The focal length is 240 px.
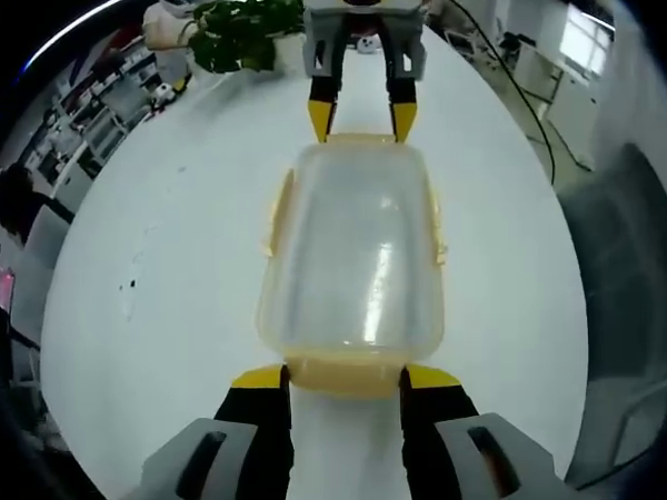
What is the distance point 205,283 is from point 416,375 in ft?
0.729

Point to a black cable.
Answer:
(521, 95)

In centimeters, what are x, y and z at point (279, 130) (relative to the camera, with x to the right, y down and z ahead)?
(-8.7, -19.0, 33.5)

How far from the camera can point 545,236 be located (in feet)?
0.660

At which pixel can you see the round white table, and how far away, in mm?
(150, 278), 239 mm

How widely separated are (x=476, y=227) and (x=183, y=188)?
0.402 metres

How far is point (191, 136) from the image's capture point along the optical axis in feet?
1.272

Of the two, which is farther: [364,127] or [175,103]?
[175,103]

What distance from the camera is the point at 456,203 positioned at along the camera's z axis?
234 millimetres

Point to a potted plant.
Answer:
[245,28]

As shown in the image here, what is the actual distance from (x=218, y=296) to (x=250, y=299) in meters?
0.039

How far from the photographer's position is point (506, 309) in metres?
0.175

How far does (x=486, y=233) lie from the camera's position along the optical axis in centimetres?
21.3

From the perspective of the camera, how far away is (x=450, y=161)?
0.265 metres

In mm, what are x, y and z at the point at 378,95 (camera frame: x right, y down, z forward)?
(79, -287, 363)

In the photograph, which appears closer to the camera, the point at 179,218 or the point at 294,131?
the point at 179,218

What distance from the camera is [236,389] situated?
0.256ft

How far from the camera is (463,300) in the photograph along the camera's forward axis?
0.187 metres

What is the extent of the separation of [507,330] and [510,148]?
0.954ft

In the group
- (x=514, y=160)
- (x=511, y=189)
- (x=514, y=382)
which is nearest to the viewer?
(x=514, y=382)

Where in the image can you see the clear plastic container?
(350, 250)
